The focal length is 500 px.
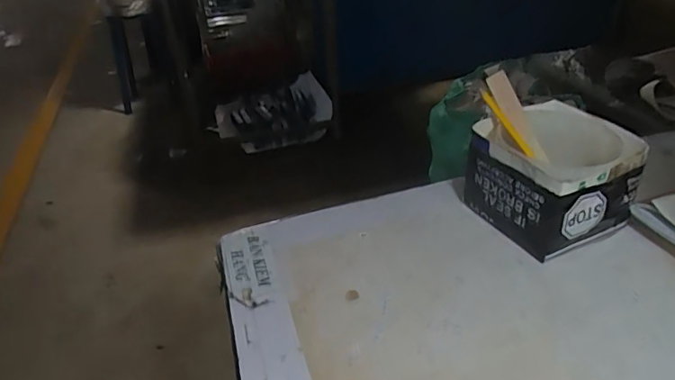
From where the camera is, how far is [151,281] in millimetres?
1912

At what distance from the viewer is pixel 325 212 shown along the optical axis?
23.78 inches

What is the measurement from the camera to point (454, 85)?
1364 millimetres

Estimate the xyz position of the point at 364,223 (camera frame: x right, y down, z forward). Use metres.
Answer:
(0.031, 0.038, 0.574)

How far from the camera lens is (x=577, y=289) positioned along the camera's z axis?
0.49 meters

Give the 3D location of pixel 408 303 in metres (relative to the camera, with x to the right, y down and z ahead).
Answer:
(0.067, 0.108, 0.481)

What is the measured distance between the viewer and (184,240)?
6.127 ft

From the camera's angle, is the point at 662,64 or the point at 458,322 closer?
the point at 458,322

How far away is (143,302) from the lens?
1.94 meters

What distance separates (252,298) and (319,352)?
0.311 feet

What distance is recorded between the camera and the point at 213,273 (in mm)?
1802

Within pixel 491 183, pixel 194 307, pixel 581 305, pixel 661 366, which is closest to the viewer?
pixel 661 366

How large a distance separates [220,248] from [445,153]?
0.85 m

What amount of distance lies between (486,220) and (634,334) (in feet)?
0.59

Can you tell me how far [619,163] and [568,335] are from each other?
0.555 feet

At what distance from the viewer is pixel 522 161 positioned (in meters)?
0.49

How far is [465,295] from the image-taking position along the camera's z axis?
1.601ft

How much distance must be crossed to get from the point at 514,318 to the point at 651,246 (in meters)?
0.18

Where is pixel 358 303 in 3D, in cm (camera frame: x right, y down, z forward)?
(2.0, 11.0, 48.6)

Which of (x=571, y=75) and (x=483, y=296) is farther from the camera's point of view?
(x=571, y=75)

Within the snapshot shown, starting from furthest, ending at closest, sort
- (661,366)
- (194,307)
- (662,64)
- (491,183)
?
(194,307)
(662,64)
(491,183)
(661,366)

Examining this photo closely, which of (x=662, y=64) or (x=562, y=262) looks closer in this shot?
(x=562, y=262)

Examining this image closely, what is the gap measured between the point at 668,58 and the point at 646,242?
1.06 m
